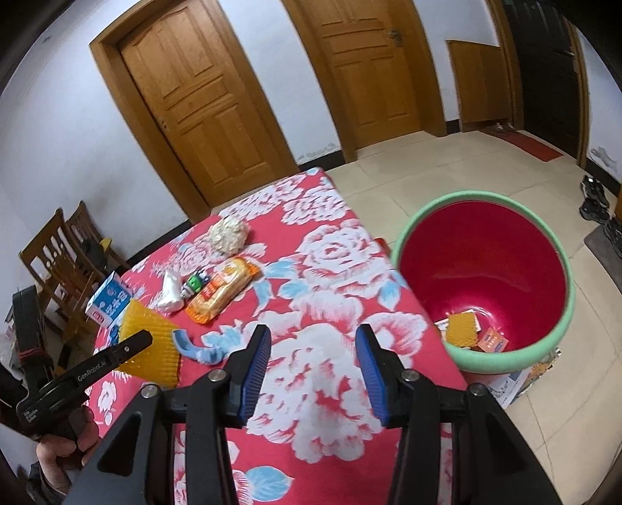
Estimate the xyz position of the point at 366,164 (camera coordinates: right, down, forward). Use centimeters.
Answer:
(40.1, -77.5, 159.4)

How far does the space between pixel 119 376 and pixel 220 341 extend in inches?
8.70

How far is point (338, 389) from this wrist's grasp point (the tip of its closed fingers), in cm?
6.3

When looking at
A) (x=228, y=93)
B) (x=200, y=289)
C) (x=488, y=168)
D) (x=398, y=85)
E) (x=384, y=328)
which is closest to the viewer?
(x=384, y=328)

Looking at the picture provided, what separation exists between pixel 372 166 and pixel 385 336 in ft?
5.342

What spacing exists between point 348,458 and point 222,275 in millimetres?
232

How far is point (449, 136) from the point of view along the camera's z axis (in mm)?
1566

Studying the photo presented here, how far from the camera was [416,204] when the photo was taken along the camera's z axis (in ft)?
3.692

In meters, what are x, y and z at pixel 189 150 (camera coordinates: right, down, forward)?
(-1.017, -0.992, 1.611)

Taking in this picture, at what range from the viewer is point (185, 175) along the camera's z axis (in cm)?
172.0

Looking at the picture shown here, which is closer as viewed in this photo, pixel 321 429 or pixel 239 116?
pixel 321 429

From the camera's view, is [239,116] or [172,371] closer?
[172,371]

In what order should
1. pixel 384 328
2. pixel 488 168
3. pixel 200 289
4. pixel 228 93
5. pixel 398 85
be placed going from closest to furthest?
pixel 384 328 < pixel 200 289 < pixel 488 168 < pixel 228 93 < pixel 398 85

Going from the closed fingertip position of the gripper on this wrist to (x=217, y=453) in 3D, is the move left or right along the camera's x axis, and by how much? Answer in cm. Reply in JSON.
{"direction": "left", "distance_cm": 2.5}

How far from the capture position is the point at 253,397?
0.077 meters

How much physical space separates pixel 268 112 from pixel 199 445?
1.725 metres

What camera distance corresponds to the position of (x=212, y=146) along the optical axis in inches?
64.06

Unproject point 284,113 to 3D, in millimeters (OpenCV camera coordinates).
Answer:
(-184, -1067, 1365)

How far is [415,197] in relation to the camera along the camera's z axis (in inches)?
45.92

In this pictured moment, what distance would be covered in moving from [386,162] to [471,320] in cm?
147.1

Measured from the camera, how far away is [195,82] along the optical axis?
121.4cm

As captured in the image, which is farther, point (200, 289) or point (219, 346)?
point (200, 289)

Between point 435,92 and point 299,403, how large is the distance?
216.2cm

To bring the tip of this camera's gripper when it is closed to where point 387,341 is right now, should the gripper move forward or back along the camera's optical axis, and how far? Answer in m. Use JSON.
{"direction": "forward", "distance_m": 0.043}

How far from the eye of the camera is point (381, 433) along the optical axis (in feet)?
0.417

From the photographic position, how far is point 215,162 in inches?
68.11

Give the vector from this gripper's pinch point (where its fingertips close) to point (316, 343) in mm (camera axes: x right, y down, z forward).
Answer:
(3, 25, 65)
